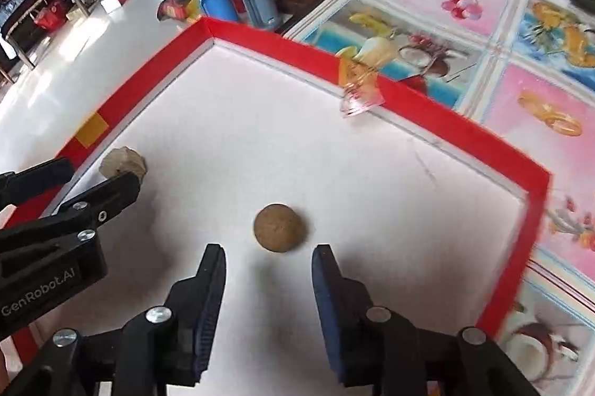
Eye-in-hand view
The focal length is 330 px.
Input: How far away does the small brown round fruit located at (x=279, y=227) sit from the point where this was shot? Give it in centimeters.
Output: 14.3 centimeters.
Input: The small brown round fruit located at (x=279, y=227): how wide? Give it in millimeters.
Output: 23 millimeters.
